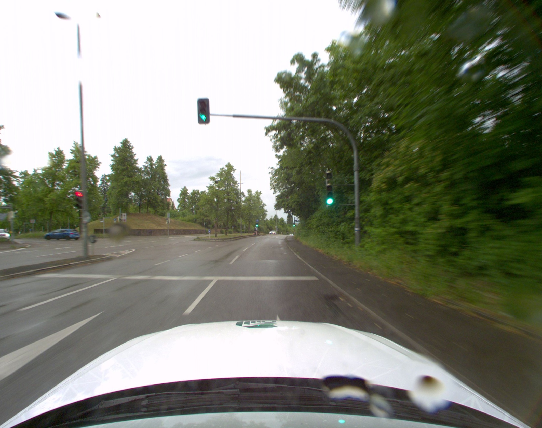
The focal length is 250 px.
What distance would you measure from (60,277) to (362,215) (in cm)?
1086

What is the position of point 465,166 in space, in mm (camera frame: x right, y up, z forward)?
(3730, 888, 5152)

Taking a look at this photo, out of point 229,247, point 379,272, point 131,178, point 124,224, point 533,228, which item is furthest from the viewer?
point 131,178

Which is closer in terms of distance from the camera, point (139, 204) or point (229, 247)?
point (229, 247)

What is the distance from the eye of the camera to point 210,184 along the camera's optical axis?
110 feet

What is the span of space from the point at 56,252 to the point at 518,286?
20.3 m

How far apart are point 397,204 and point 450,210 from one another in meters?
1.81

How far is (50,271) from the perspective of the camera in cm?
792

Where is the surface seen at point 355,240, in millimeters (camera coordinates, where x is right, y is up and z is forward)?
(3766, -1194, 11423)

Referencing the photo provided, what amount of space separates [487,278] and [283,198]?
23585 mm

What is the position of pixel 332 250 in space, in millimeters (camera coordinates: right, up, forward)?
(2865, -1764, 12023)

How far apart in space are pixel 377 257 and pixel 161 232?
42.9 meters

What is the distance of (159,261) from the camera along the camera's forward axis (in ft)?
36.8

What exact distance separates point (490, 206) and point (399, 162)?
93.3 inches

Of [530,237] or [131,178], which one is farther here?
[131,178]

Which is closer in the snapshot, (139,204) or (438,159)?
(438,159)

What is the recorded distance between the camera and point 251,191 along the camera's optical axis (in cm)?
5910

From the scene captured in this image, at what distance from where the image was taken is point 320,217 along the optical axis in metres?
18.8

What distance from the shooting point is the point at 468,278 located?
5.44 m

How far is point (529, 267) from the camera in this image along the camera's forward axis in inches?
154

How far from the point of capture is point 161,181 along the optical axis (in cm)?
5714

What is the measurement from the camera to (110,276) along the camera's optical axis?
7.43m

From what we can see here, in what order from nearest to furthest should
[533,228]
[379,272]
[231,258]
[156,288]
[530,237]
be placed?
[530,237] < [533,228] < [156,288] < [379,272] < [231,258]
